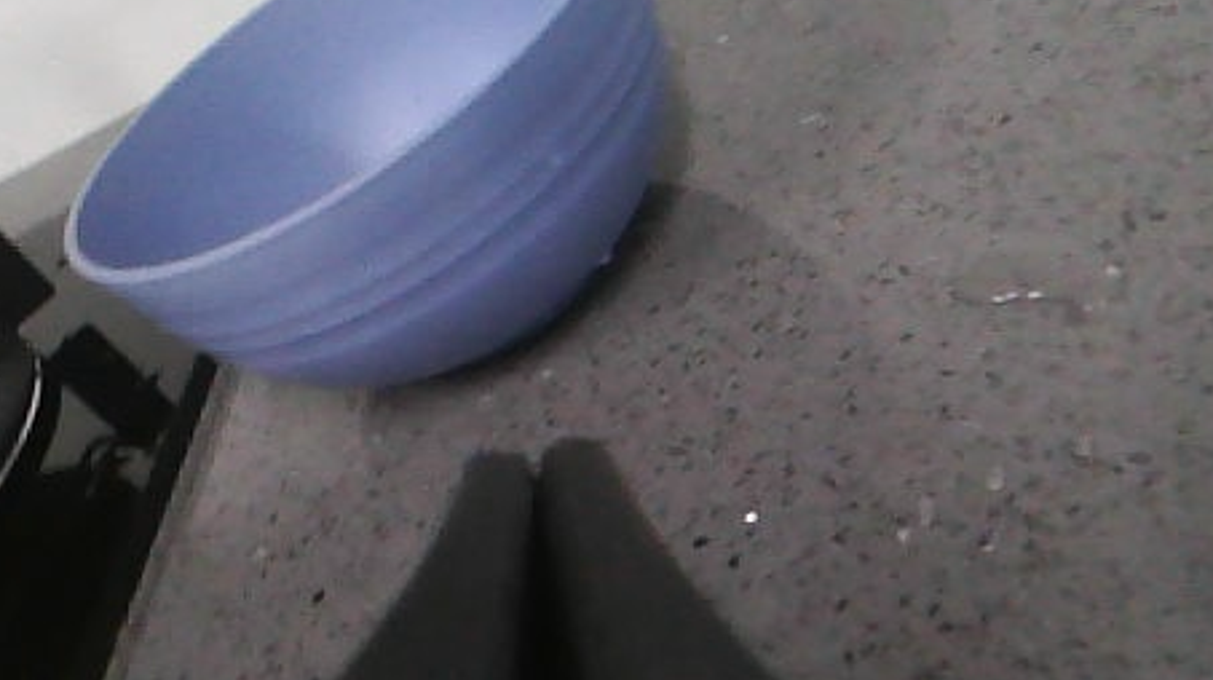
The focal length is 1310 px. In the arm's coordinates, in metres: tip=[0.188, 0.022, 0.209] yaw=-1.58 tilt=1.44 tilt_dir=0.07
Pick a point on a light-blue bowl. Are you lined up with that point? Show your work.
Light-blue bowl: pixel (384, 180)
Going straight down, the gripper lands: below the image
Error right in the image ≈ -0.037 m
Error up in the image ≈ 0.118 m
Image right, in the arm's axes = (cos(yaw), sin(yaw)) = (cos(-1.58), sin(-1.58)) = (-0.009, -1.000)
Image up, in the arm's axes = (-sin(yaw), cos(yaw)) = (1.000, -0.009)
Move = error right × image right + error up × image up = -0.037 × (-0.009, -1.000) + 0.118 × (1.000, -0.009) = (0.118, 0.036) m
New position = tip + move = (0.188, 0.022) + (0.118, 0.036) = (0.306, 0.058) m
Length of the move = √(0.118² + 0.036²) = 0.123 m
Lined up (within 0.02 m)? 0.123 ≥ 0.02, so no
